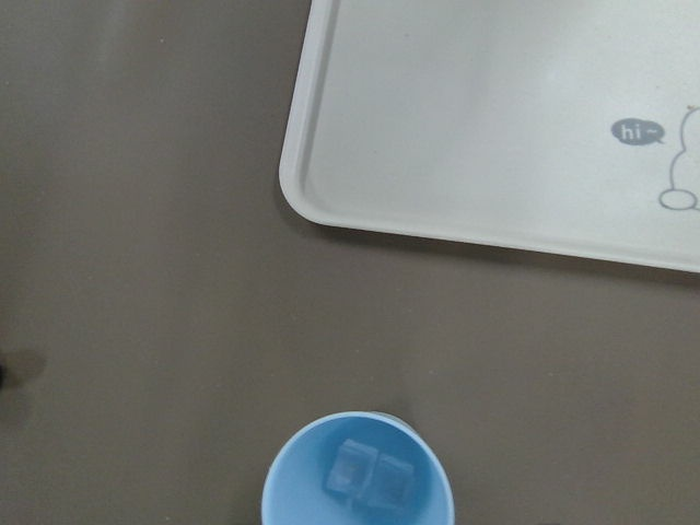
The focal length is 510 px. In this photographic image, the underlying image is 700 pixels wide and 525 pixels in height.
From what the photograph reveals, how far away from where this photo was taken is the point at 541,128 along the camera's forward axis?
0.299 metres

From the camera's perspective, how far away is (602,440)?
0.875 feet

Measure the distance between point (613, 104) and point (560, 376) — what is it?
161 mm

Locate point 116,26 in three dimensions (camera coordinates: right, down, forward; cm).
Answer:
(-16.6, -16.6, 35.7)

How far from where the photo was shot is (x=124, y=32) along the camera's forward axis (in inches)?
13.99

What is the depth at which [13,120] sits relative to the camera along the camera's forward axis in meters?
0.357

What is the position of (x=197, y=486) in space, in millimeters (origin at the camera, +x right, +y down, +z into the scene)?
(-89, 131, 294)

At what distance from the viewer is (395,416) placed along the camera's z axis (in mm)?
284

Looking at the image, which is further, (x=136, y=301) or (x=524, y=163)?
(x=136, y=301)

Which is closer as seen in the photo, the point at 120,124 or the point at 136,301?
the point at 136,301

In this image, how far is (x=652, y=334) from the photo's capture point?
10.69 inches

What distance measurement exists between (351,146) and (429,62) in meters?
0.071

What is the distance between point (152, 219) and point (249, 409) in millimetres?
137

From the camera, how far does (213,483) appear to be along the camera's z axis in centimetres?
29.3

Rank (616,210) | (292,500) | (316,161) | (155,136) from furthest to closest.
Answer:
(155,136) > (316,161) > (616,210) > (292,500)

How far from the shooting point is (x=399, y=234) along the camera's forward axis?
301 millimetres

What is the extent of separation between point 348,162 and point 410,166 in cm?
3.9

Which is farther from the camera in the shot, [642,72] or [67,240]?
[67,240]

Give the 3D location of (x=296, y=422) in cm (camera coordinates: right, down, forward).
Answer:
(-3.1, 9.3, 29.2)

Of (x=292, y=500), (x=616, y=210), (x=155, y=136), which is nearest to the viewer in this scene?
(x=292, y=500)

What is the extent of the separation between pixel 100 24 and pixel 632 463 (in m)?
0.437

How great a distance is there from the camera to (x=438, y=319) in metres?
0.290

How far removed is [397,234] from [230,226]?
105 mm
